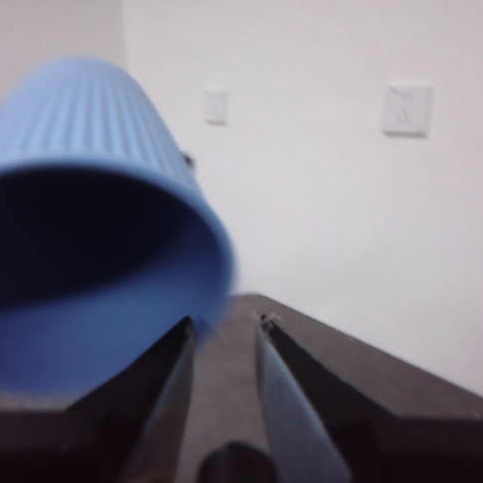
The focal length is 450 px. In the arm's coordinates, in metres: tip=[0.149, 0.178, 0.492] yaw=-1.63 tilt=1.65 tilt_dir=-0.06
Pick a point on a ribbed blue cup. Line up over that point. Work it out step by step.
Ribbed blue cup: at (63, 240)
Spot straight below the gripper: (235, 348)
Error right in the image ≈ -0.071 m
Error up in the image ≈ 0.074 m
Image right, in the arm's axes = (cos(yaw), sin(yaw)) = (cos(-1.63), sin(-1.63)) = (-0.059, -0.998)
Image up, in the arm's axes = (-sin(yaw), cos(yaw)) = (0.998, -0.059)
Move = error right * image right + error up * image up = -0.071 * (-0.059, -0.998) + 0.074 * (0.998, -0.059) = (0.078, 0.066) m
Target = tip + move = (0.149, 0.178) + (0.078, 0.066) = (0.227, 0.244) m
Length of the move = sqrt(0.078^2 + 0.066^2) = 0.102 m
Lined up already (within 0.02 m)? 0.102 >= 0.02, so no
